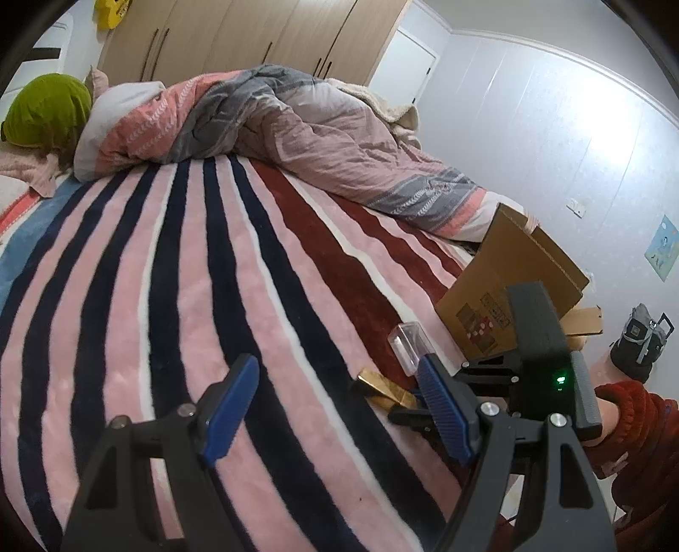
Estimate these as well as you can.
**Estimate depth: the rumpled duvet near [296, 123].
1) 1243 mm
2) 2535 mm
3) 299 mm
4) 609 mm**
4

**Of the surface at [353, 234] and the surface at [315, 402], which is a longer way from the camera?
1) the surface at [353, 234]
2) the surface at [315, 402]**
1

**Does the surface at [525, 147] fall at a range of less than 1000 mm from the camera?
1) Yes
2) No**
2

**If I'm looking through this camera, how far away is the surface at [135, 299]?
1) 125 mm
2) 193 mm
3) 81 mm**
2

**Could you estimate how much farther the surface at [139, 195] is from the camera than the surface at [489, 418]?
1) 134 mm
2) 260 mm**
2

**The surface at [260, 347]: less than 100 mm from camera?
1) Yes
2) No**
2

